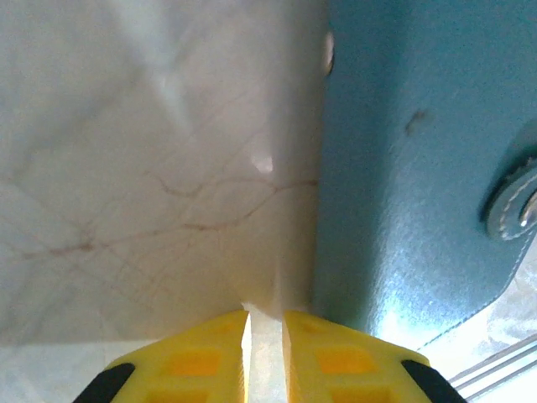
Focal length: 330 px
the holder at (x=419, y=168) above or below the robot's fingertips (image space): above
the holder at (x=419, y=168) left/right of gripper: right
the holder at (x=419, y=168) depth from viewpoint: 0.060 m
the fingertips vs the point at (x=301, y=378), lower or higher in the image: higher
